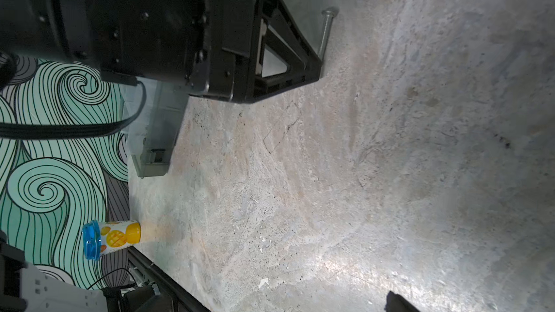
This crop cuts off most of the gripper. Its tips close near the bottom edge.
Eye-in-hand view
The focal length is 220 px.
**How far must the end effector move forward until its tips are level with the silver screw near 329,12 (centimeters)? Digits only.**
15.3

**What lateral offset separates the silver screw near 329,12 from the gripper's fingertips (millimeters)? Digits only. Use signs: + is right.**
46

